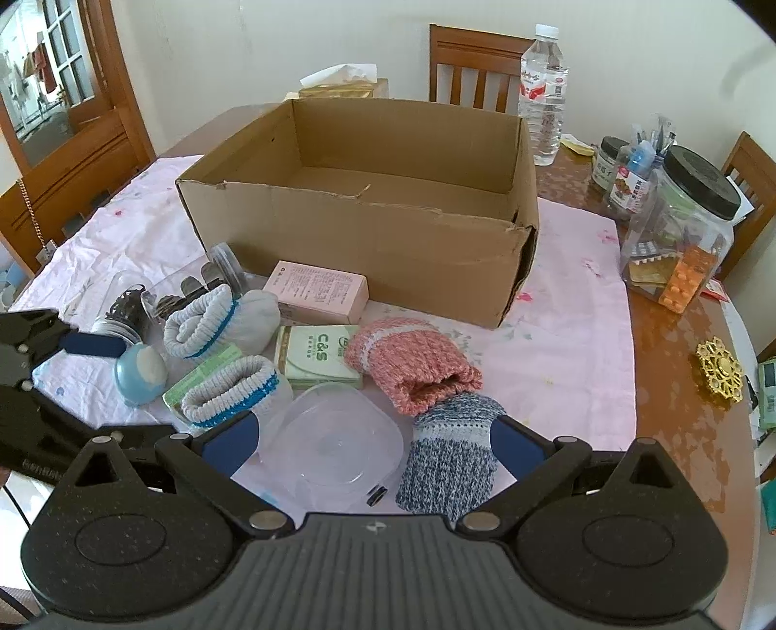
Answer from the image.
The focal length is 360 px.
distance camera the blue-grey knitted roll at (451, 462)
185 millimeters.
What length does the pink box at (311, 294) have?
84 millimeters.
Which one is less deep in the scene, the pink box at (311, 294) or the pink cloth at (418, 368)?
The pink cloth.
Ignore everything else; how wide is the pink box at (311, 294)?
46 millimeters.
